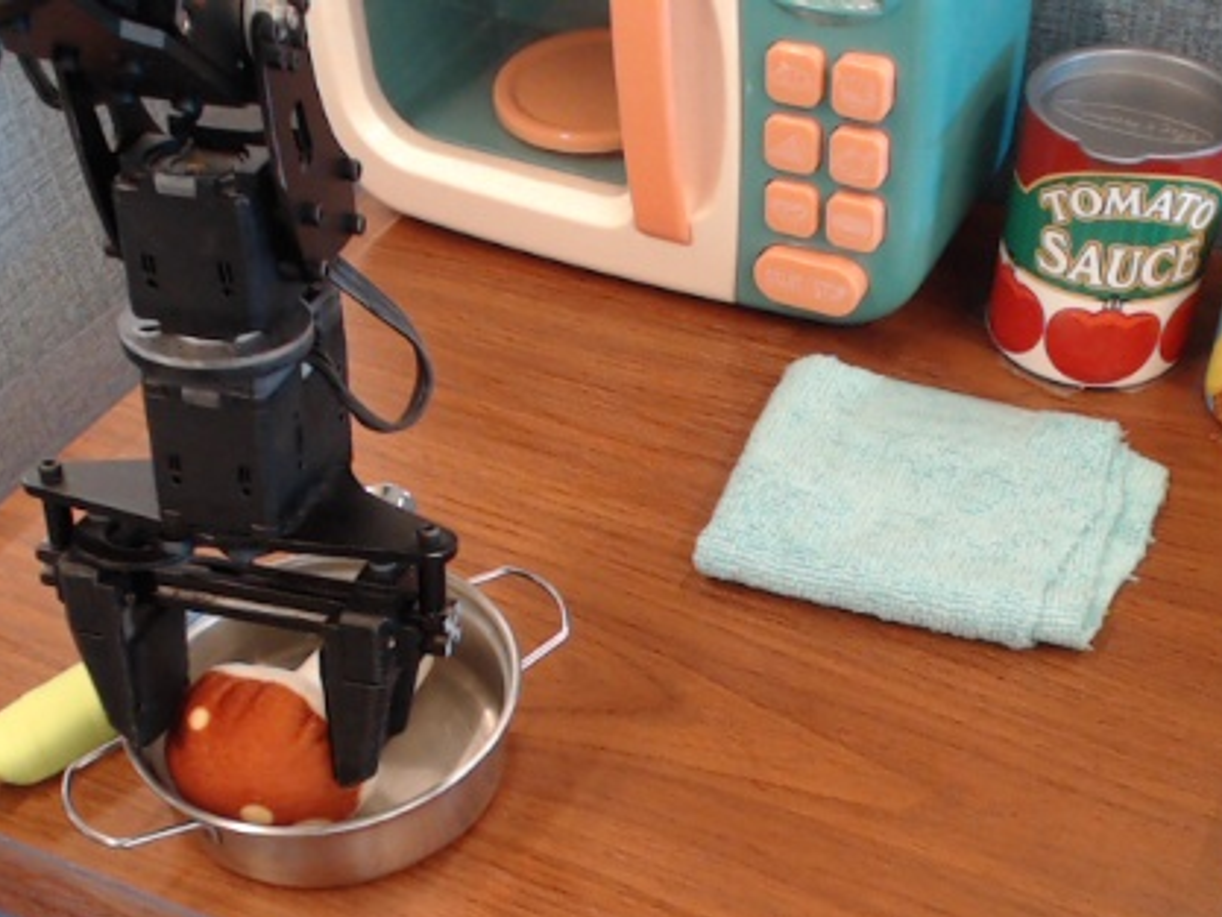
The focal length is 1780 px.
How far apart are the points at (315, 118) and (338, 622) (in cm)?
10.8
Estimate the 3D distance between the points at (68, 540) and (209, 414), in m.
0.064
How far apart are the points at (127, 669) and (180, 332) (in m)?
0.092
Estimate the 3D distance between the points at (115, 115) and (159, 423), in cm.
6.3
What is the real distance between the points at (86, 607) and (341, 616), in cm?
6.4
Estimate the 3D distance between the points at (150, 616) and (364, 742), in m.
0.066
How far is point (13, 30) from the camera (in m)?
0.303
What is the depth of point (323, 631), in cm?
39.9
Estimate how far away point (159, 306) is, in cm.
36.6
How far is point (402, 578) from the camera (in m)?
0.403
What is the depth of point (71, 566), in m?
0.408
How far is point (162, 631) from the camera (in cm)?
43.6
